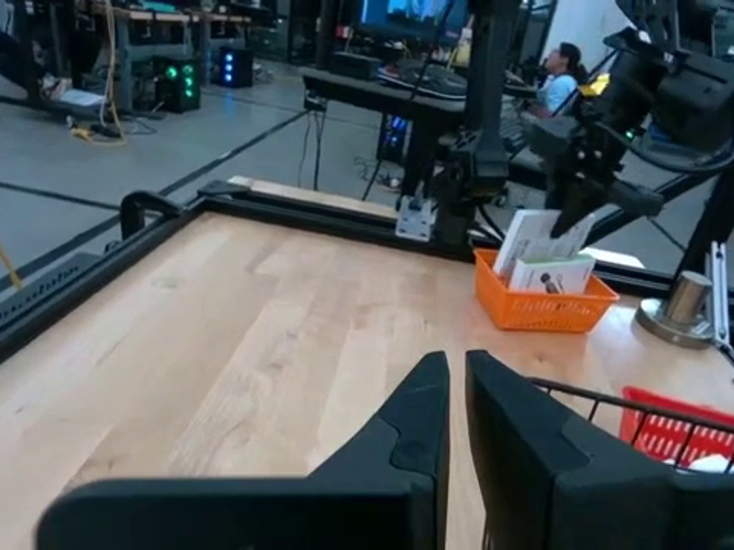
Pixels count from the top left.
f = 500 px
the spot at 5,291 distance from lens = 196 cm
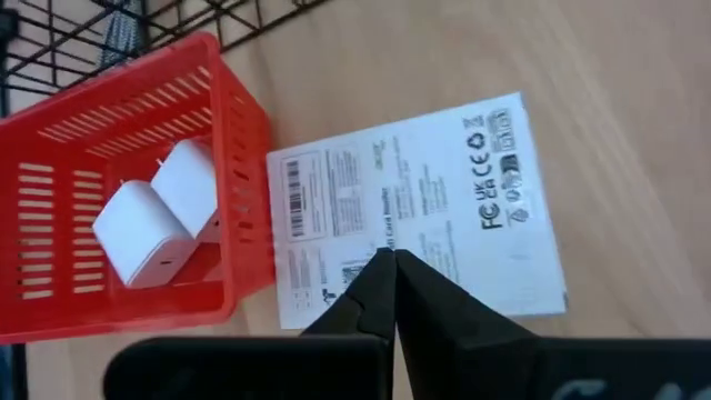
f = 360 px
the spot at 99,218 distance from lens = 19 cm
